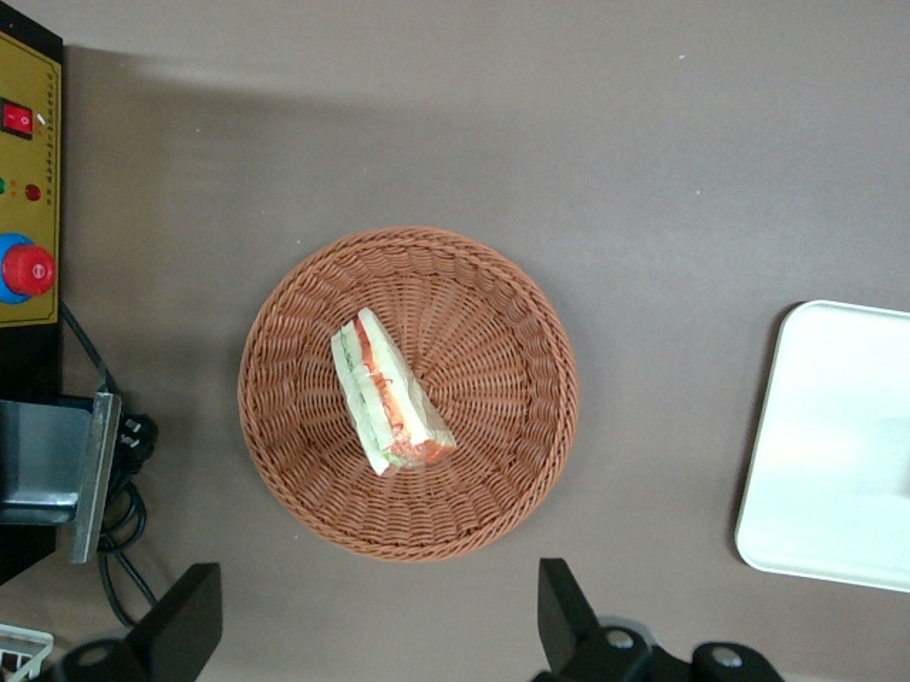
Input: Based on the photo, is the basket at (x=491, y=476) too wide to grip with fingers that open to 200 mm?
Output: Yes
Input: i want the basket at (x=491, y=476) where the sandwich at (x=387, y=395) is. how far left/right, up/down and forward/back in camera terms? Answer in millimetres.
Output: Left by 85 mm / up by 84 mm / back by 91 mm
